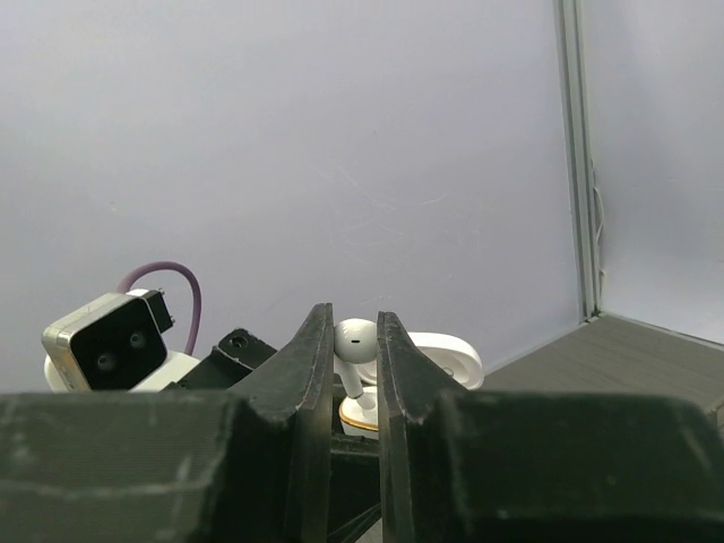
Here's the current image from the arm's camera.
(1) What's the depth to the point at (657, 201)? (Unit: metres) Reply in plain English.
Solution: From the lens, the point at (657, 201) is about 0.710 m away.
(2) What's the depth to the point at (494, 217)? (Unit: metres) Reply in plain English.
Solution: From the lens, the point at (494, 217) is about 0.760 m away.
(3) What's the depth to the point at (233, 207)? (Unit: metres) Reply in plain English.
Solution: From the lens, the point at (233, 207) is about 0.588 m away.
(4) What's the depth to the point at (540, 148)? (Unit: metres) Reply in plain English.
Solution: From the lens, the point at (540, 148) is about 0.767 m away.
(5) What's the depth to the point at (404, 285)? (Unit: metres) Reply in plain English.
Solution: From the lens, the point at (404, 285) is about 0.716 m away.
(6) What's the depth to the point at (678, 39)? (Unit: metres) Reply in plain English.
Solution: From the lens, the point at (678, 39) is about 0.607 m away.
